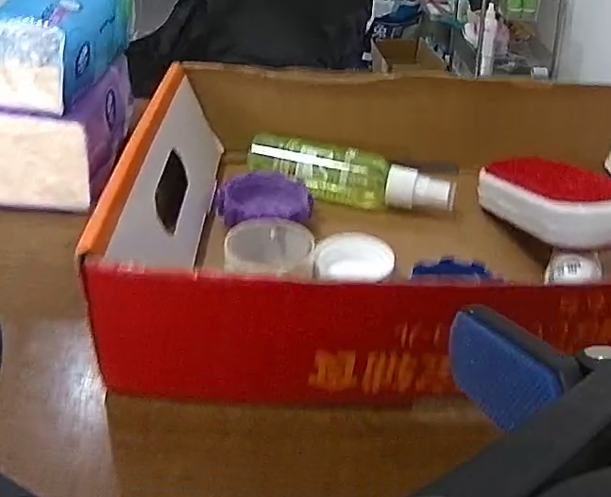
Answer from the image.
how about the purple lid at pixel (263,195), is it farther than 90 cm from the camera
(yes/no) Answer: No
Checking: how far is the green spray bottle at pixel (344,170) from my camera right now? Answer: Approximately 42.1 cm
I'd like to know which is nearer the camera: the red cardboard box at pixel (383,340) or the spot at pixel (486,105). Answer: The red cardboard box at pixel (383,340)
